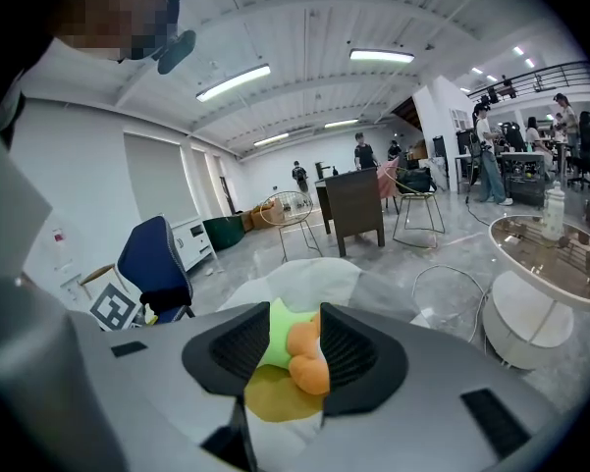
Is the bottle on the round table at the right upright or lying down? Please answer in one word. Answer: Upright
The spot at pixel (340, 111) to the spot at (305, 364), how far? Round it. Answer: about 18 feet
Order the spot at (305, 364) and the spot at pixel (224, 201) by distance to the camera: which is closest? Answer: the spot at (305, 364)
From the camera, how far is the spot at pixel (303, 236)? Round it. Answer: about 8 feet
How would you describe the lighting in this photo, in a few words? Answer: Bright, with overhead ceiling lights
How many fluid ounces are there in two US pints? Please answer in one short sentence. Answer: There are 32 US fluid ounces in two US pints.
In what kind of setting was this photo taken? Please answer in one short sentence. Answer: It was taken in a spacious indoor workspace with white walls and a smooth grey floor.
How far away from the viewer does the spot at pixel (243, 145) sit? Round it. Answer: about 14 feet
